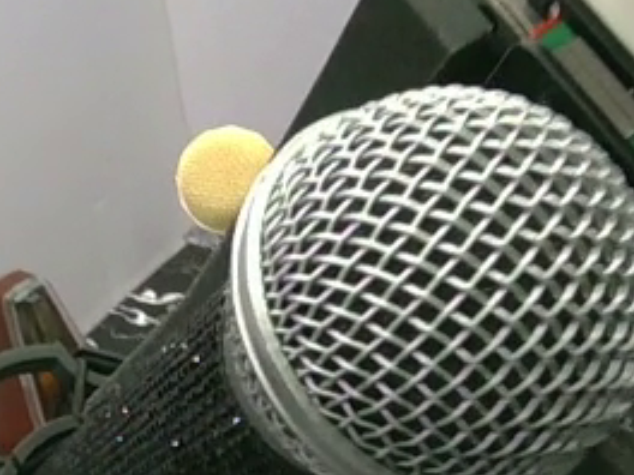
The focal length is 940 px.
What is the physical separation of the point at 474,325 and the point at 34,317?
64.4 centimetres

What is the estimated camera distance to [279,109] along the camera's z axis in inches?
40.95

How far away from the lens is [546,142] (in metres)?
0.099

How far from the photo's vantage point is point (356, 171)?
10.3 centimetres

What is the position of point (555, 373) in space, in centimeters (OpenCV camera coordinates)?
(2.4, 1.4, 9.6)

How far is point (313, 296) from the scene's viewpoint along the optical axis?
10.0 centimetres

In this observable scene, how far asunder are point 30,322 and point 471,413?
0.639 metres

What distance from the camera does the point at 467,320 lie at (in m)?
0.095

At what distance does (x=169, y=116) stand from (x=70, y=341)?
414 millimetres

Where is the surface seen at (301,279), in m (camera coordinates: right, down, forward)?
(-0.002, 0.005, 0.101)

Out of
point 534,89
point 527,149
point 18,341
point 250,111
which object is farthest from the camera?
point 250,111

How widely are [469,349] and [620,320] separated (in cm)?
1.7

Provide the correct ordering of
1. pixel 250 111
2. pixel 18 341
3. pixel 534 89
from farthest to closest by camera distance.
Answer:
pixel 250 111, pixel 18 341, pixel 534 89

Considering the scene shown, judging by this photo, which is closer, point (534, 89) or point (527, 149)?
point (527, 149)

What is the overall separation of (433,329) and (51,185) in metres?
0.875

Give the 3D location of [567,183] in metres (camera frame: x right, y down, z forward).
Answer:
(0.025, -0.005, 0.098)

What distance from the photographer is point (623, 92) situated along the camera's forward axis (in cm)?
15.8

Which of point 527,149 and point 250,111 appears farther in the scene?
point 250,111

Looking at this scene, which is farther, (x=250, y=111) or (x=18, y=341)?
(x=250, y=111)

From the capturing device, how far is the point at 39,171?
0.902 meters

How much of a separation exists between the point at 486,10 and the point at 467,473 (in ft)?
0.306

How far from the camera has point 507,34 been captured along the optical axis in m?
0.164

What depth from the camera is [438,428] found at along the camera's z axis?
0.097m
